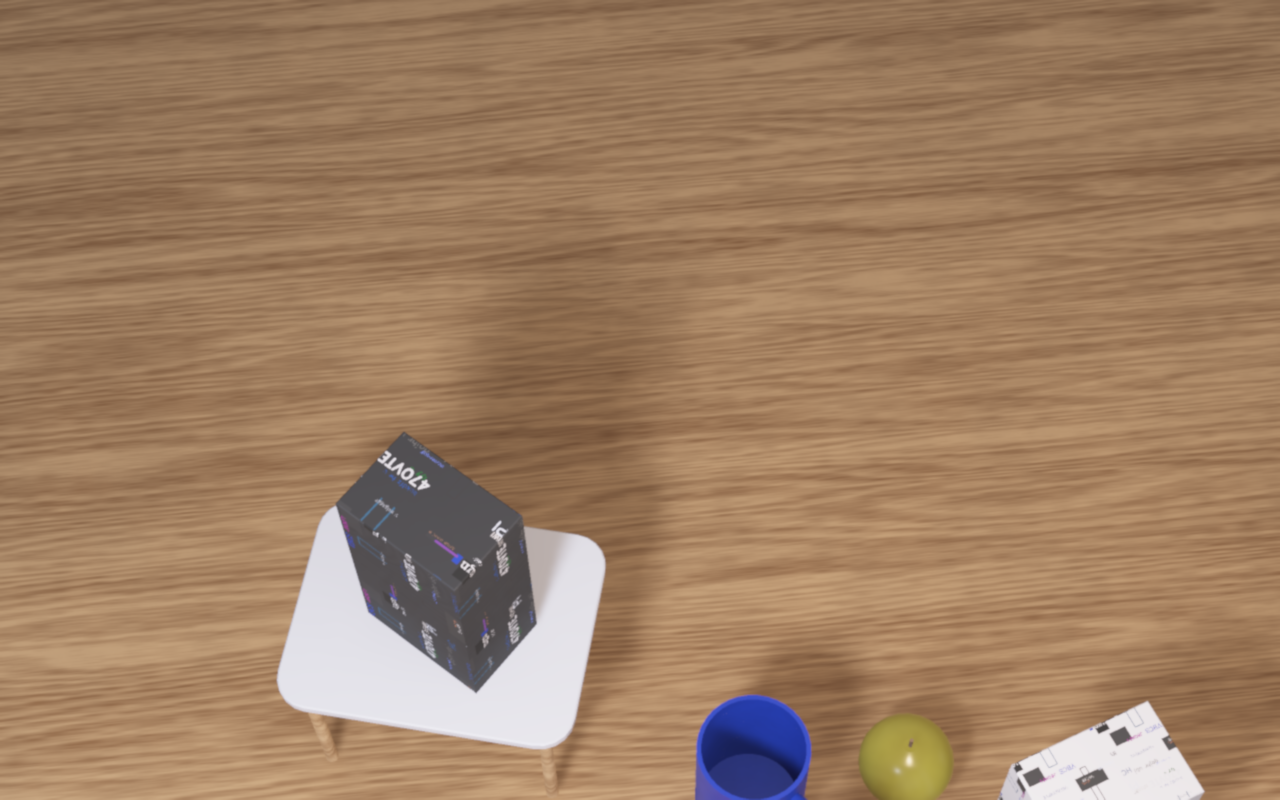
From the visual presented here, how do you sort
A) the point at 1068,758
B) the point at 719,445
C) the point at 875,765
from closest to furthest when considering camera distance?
the point at 1068,758 < the point at 875,765 < the point at 719,445

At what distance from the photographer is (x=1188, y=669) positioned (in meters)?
1.525

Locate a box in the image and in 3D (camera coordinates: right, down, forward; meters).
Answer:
(440, 560), at (-0.117, 0.094, 1.251)

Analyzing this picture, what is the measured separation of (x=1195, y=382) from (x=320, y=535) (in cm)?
68.2

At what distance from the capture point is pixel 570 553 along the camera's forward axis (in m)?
1.430

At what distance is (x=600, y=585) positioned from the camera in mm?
1419

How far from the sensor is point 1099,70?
179.1cm

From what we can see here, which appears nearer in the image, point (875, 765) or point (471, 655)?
point (471, 655)

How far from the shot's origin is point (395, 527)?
1.262m

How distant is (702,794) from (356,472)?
384mm

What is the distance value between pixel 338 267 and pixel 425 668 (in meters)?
0.432

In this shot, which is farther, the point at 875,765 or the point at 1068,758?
the point at 875,765

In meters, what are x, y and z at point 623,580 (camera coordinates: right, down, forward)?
(-0.012, 0.132, 1.565)

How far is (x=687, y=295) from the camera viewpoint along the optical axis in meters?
1.686

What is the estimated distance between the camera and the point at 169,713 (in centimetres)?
151.8

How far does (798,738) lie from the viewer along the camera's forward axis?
4.636ft

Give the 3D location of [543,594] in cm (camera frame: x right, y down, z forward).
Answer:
(-6.4, 12.9, 141.6)

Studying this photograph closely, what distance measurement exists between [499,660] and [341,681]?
4.10 inches
